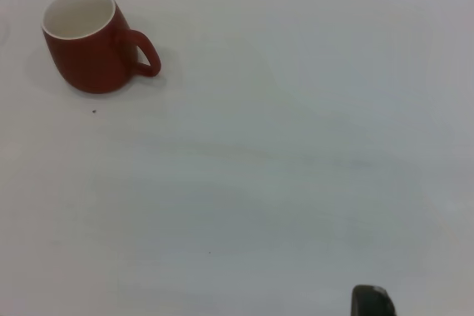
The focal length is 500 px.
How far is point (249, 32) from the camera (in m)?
0.65
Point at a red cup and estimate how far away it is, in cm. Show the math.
Location: (91, 41)
Opposite edges: (52, 56), (128, 28)
Apparent size = √((128 − 52)² + (56 − 28)²) = 81 px
True size ≈ 8.9 cm
Depth = focal length × true size ÷ apparent size = 500 × 8.9 ÷ 81 = 54.9 cm
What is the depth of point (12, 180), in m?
0.55
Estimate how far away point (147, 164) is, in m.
0.56
